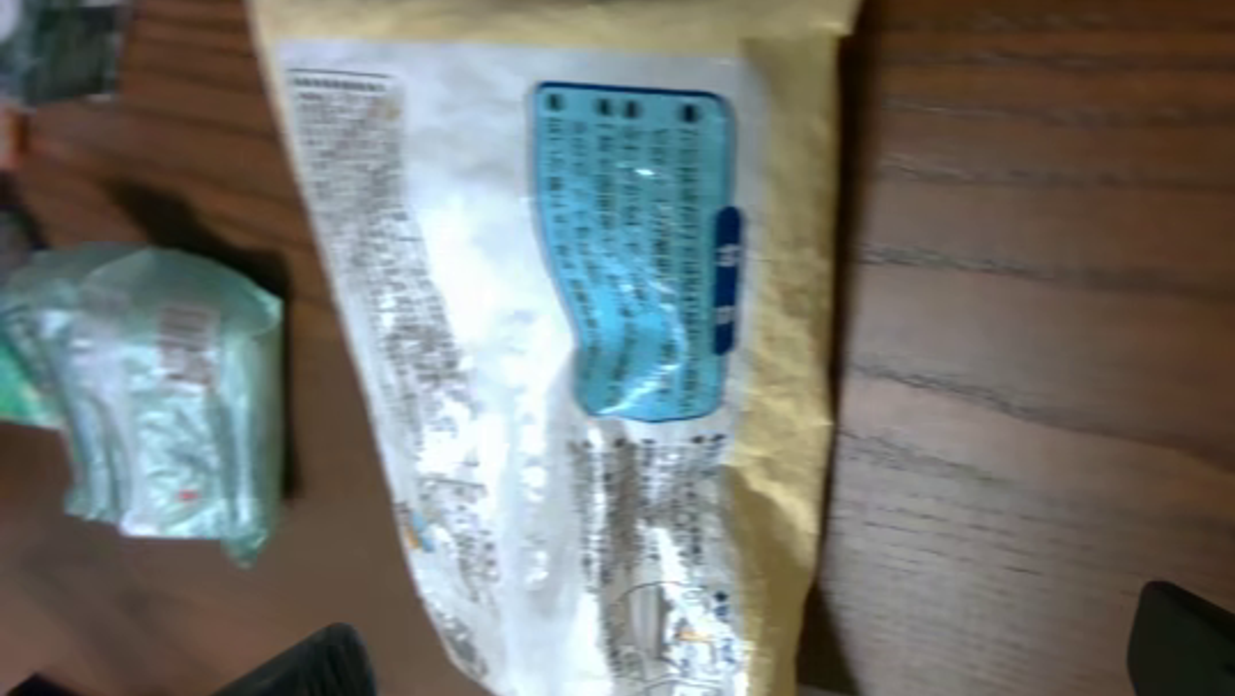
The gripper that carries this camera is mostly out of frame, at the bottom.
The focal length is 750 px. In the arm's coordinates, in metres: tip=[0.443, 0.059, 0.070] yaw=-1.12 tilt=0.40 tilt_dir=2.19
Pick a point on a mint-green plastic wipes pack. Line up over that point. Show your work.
Mint-green plastic wipes pack: pixel (141, 327)
Going straight down, the gripper lands at: (873, 395)
Error right in the image ≈ -0.207 m
Error up in the image ≈ -0.009 m, ignoring height (the point only appears above the landing spot because of the viewpoint)
Image right, in the arm's axes = (cos(yaw), sin(yaw)) = (cos(-1.12), sin(-1.12)) = (0.436, -0.900)
Image up, in the arm's axes = (-sin(yaw), cos(yaw)) = (0.900, 0.436)
Move = error right · image right + error up · image up = -0.207 · (0.436, -0.900) + (-0.009) · (0.900, 0.436) = (-0.098, 0.182) m
New position = tip + move = (0.443, 0.059) + (-0.098, 0.182) = (0.345, 0.241) m
Distance to move = √((-0.098)² + 0.182²) = 0.207 m
Lined up already (within 0.02 m)? 0.207 ≥ 0.02, so no
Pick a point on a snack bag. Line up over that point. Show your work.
Snack bag: pixel (563, 143)
Going straight down, the gripper lands at: (873, 395)
Error right in the image ≈ -0.045 m
Error up in the image ≈ 0.055 m
Image right, in the arm's axes = (cos(yaw), sin(yaw)) = (cos(-1.12), sin(-1.12)) = (0.436, -0.900)
Image up, in the arm's axes = (-sin(yaw), cos(yaw)) = (0.900, 0.436)
Move = error right · image right + error up · image up = -0.045 · (0.436, -0.900) + 0.055 · (0.900, 0.436) = (0.030, 0.064) m
New position = tip + move = (0.443, 0.059) + (0.030, 0.064) = (0.473, 0.123) m
Distance to move = √(0.030² + 0.064²) = 0.071 m
Lined up already (within 0.02 m)? 0.071 ≥ 0.02, so no
